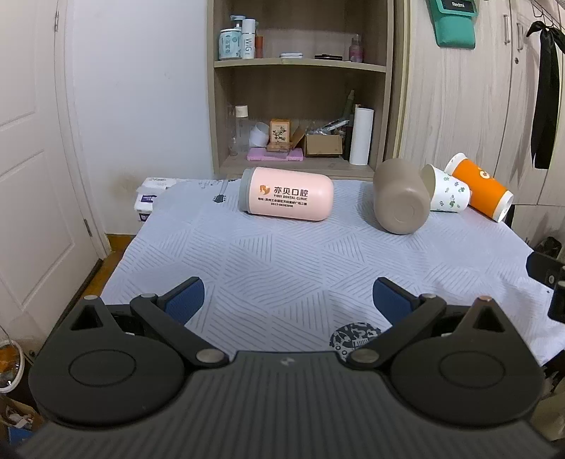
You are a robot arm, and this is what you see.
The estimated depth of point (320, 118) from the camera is 92.1 cm.
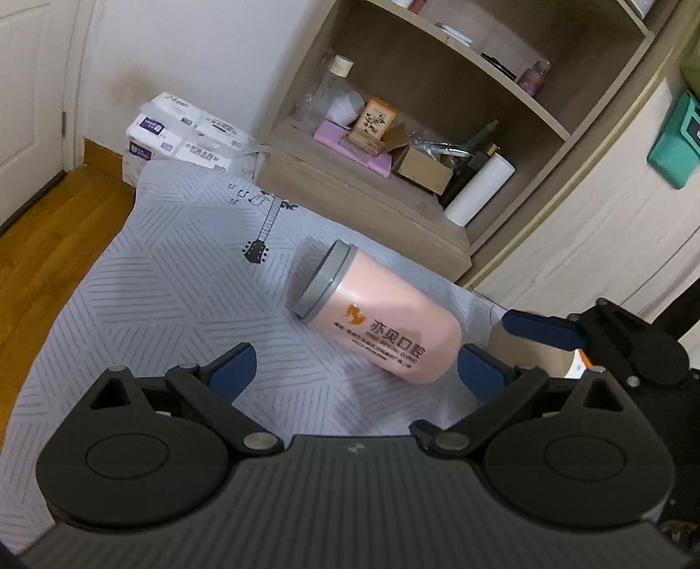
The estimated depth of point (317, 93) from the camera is 61.4 cm.
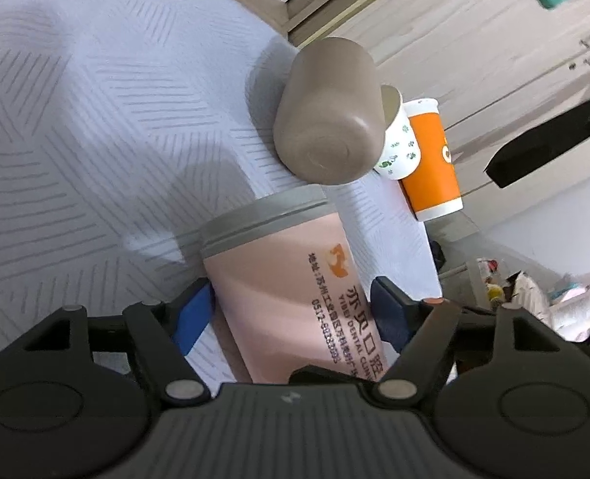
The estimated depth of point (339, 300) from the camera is 13.4 cm.
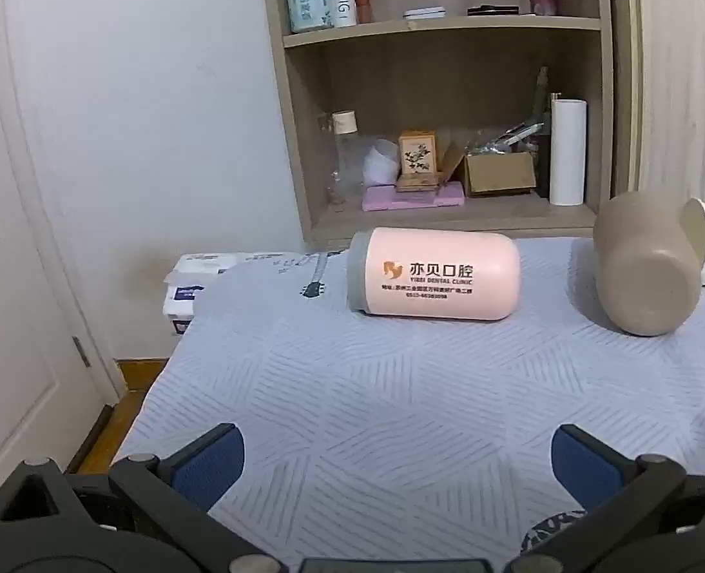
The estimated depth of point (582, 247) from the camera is 41.4 cm.
